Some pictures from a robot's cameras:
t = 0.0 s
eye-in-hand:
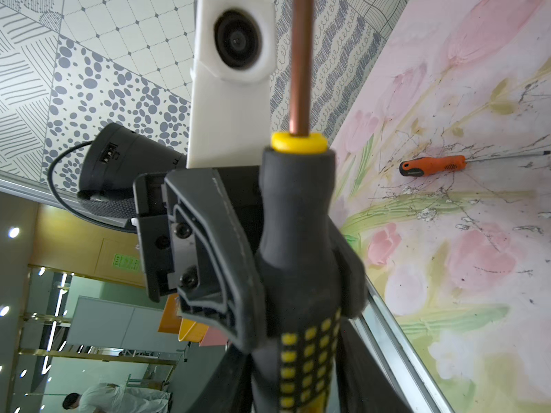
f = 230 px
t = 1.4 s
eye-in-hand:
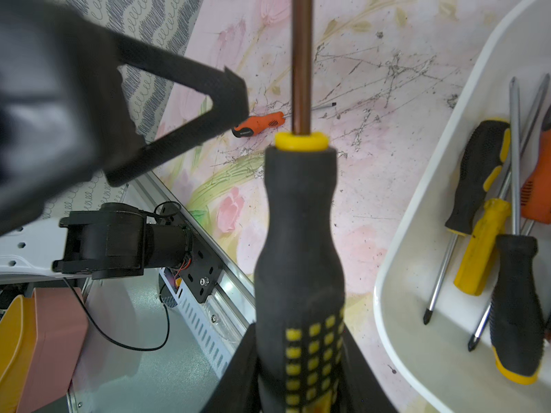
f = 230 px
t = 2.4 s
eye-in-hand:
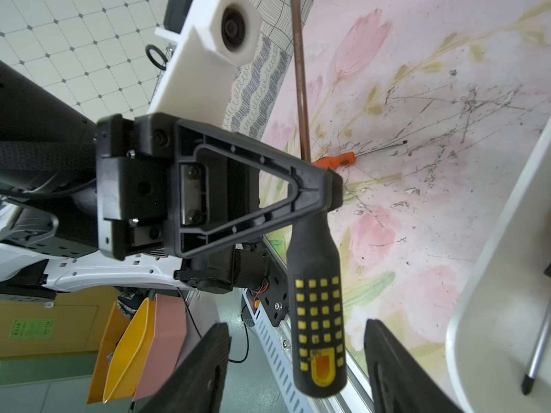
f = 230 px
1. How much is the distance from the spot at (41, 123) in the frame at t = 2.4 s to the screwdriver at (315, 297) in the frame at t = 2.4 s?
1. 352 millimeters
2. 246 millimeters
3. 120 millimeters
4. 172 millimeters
4
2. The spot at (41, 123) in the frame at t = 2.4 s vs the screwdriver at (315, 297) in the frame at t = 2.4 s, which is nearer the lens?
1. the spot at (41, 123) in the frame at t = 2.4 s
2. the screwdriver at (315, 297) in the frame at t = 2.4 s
2
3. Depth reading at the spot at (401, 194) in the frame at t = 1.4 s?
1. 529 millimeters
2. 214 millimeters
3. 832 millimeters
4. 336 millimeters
2
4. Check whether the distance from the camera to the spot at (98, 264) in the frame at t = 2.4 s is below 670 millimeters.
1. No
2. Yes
2
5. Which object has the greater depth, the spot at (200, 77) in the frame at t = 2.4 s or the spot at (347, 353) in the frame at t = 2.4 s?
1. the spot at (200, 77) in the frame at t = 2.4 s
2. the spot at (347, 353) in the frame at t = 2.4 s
2
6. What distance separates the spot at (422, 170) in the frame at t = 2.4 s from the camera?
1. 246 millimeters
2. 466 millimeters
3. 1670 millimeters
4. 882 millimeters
1
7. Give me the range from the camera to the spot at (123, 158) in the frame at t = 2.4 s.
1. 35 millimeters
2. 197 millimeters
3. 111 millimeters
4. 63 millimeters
3
